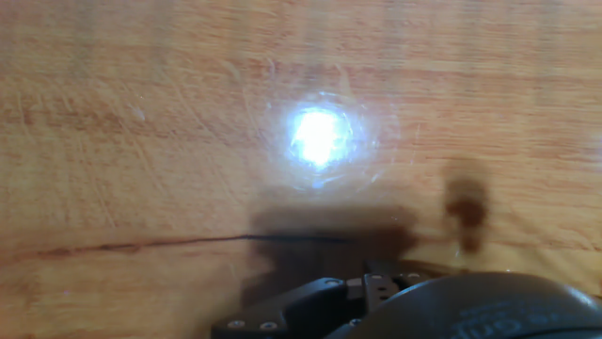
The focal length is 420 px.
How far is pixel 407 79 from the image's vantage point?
9.92 inches

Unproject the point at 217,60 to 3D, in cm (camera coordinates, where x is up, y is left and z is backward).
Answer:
(6.5, 5.2, -25.0)

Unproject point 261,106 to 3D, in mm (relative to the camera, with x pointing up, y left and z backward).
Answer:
(38, 27, -250)

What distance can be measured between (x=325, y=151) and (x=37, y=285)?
0.184 metres

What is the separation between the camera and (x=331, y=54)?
251 millimetres

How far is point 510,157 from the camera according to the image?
9.93 inches

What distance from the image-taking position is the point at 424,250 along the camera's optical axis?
25.0 centimetres

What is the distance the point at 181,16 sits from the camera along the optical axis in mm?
250

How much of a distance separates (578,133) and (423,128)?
9.2 centimetres

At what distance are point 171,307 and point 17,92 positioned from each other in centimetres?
15.3

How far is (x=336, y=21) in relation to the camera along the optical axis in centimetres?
25.2

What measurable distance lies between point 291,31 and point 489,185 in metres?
0.148

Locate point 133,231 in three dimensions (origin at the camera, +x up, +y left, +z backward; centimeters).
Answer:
(-3.5, 10.1, -24.8)

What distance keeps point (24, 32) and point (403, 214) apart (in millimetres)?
246

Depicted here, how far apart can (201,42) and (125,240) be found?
123mm

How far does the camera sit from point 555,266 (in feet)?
0.826

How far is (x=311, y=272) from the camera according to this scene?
24.9cm

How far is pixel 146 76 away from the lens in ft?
0.818
